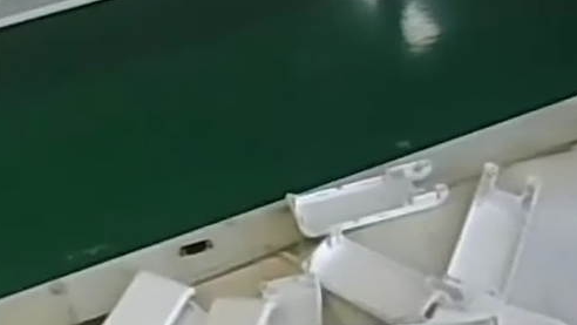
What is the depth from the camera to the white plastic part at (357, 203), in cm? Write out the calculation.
Edge pixels: (297, 225), (444, 185)
Real size across the line of sight ≈ 10.6 cm
Size in pixels = sqrt((444 - 297)^2 + (225 - 185)^2) = 152 px
Focal length ≈ 910 px
Depth = focal length * real size / size in pixels = 910 * 10.6 / 152 = 63.5 cm
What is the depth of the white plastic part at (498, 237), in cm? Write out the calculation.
Edge pixels: (530, 177), (489, 293)
Real size across the line of sight ≈ 8.1 cm
Size in pixels = sqrt((530 - 489)^2 + (293 - 177)^2) = 123 px
Depth = focal length * real size / size in pixels = 910 * 8.1 / 123 = 59.9 cm
